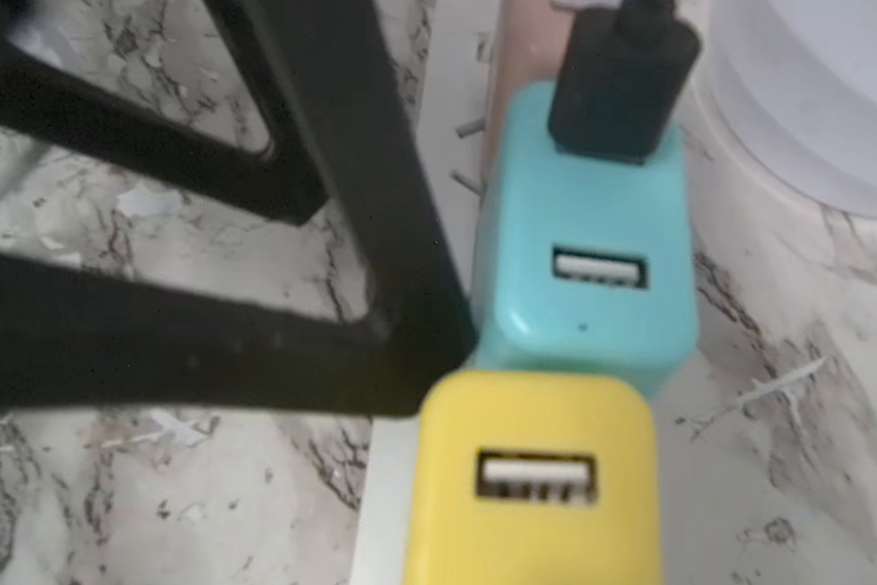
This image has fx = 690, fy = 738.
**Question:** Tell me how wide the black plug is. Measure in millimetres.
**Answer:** roughly 13 millimetres

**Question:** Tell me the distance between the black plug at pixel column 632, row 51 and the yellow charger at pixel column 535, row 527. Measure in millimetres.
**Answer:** roughly 48 millimetres

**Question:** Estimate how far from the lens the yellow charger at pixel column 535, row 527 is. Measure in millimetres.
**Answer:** roughly 69 millimetres

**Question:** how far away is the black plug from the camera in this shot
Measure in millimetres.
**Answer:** roughly 76 millimetres

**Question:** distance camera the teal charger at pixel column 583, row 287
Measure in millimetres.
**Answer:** roughly 79 millimetres

